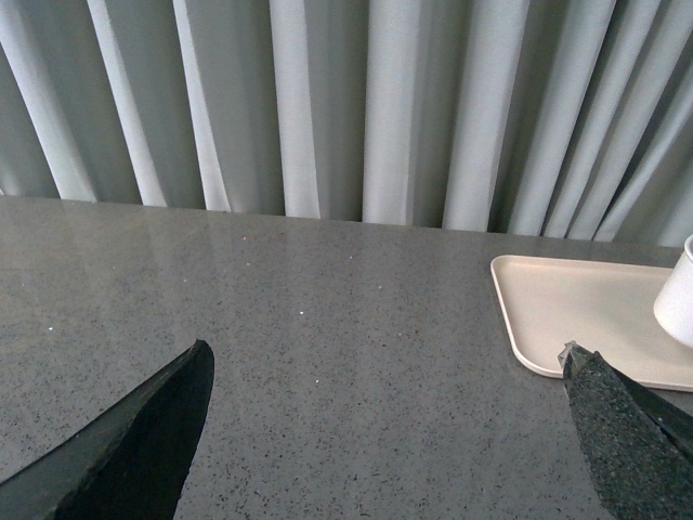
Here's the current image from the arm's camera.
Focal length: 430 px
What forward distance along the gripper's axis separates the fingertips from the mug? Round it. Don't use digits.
Twenty-five centimetres
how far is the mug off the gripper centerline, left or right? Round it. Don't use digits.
Twenty-nine centimetres to the right
